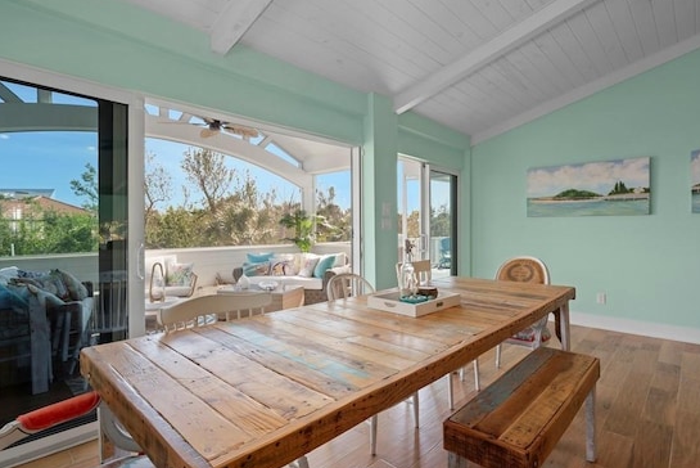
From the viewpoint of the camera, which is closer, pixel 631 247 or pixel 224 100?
pixel 224 100

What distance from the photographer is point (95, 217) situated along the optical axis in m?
2.10

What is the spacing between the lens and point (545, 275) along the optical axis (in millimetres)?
2808

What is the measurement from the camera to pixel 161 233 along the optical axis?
20.0 feet

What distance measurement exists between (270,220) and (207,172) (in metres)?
1.49

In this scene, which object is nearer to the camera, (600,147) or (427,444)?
(427,444)

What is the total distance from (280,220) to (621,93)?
5.68m

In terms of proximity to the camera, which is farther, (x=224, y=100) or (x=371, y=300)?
(x=224, y=100)

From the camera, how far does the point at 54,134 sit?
200 centimetres

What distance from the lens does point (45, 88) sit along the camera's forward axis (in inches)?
76.9

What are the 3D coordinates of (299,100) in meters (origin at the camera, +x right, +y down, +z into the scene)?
(-0.42, -1.11, 3.11)

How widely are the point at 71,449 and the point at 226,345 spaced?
1529 mm

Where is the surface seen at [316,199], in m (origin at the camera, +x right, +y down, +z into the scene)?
(-0.71, -0.71, 7.76)

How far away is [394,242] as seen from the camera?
379 cm

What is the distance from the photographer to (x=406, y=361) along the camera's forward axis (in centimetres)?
108

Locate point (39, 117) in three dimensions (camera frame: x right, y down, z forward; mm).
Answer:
(-1657, -617, 1955)

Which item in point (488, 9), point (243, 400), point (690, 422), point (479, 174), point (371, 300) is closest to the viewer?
point (243, 400)

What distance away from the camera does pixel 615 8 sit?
302 cm

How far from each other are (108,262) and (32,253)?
343mm

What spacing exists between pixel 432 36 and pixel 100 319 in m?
3.01

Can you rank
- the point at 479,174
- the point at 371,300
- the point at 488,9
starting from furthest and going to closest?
the point at 479,174 > the point at 488,9 > the point at 371,300

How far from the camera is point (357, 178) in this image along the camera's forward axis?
3.72 m

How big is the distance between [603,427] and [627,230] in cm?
272
